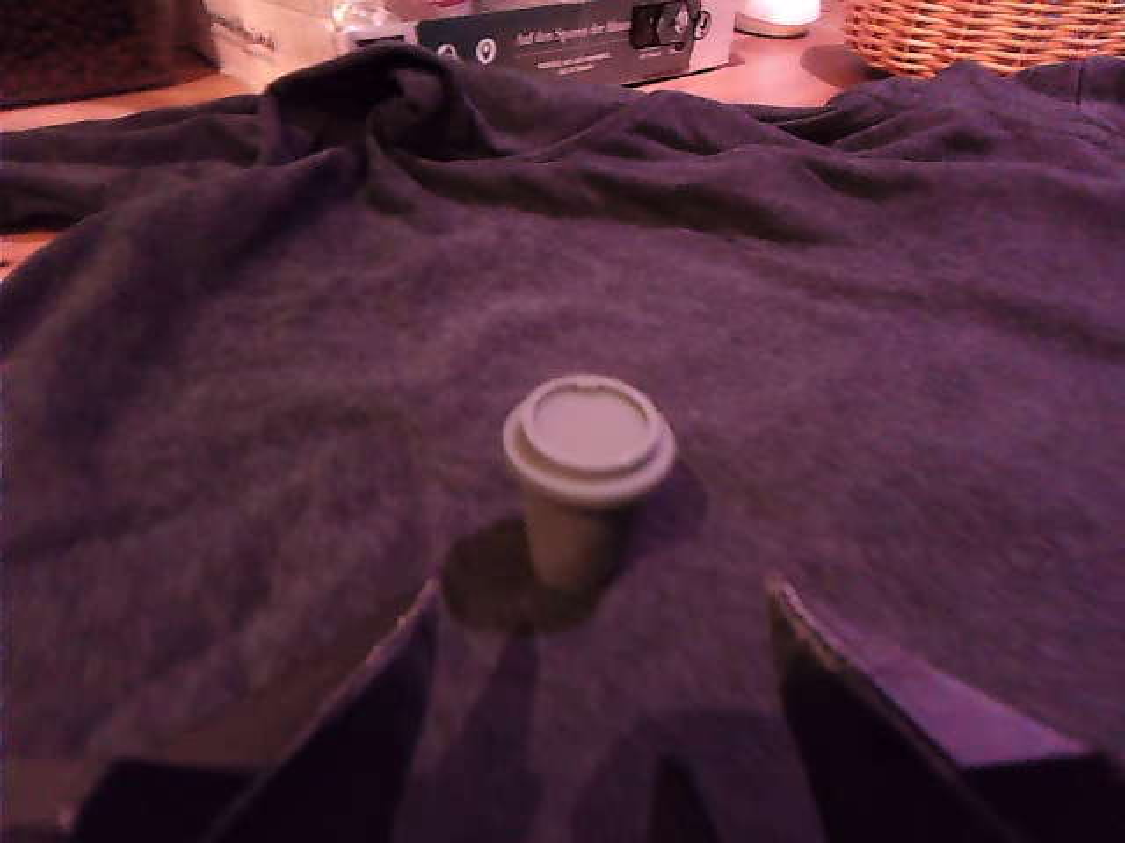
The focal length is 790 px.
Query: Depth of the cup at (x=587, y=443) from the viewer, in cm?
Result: ~16.1 centimetres
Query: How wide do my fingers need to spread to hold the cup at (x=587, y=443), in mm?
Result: ~31 millimetres
